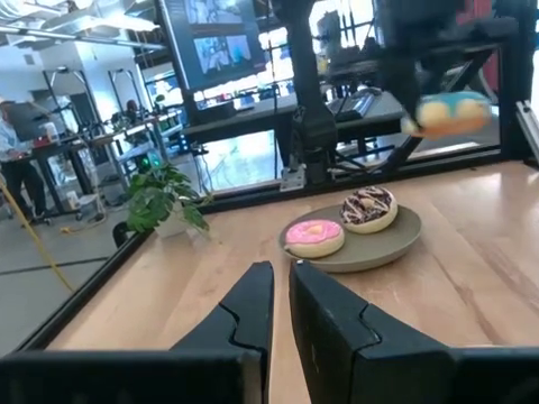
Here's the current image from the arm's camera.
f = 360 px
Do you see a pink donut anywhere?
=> yes
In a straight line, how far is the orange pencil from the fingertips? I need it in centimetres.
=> I don't see the orange pencil anywhere in the frame.
